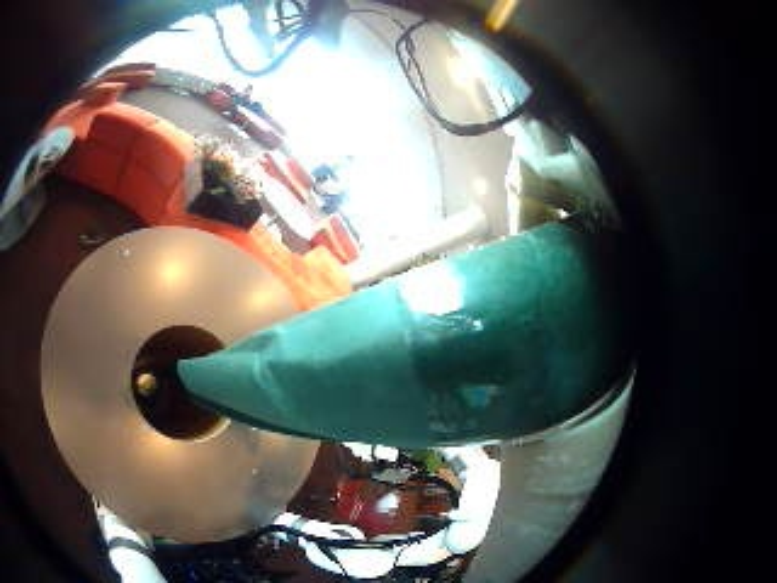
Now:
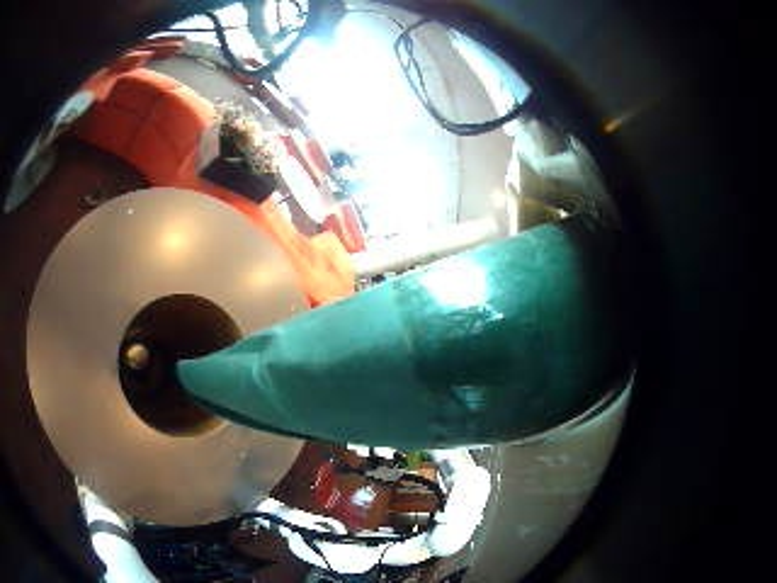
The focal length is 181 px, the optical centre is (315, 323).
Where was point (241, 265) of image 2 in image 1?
[236, 291]
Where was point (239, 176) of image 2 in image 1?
[224, 206]
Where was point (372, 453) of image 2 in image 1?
[374, 456]
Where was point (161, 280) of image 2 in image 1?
[161, 312]
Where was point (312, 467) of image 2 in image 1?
[334, 481]
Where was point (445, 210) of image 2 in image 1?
[433, 209]
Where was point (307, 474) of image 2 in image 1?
[330, 489]
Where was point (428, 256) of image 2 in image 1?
[424, 256]
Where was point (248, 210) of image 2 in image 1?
[238, 237]
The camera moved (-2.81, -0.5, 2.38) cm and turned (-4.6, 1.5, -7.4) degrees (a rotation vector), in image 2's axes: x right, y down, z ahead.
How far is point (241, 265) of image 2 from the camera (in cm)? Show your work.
Match in image 1: (236, 291)
Lens distortion: small
Corrected for the turn = (236, 291) rotated by (4.6, -1.5, 7.4) degrees = (235, 265)
Parallax in x = 235 - 241 = -6 px, too small to triangulate
Depth by eye ≈ 51.2 cm
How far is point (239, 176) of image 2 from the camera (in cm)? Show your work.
Match in image 1: (224, 206)
Lens distortion: too large to triangulate
Depth by eye ≈ 58.1 cm
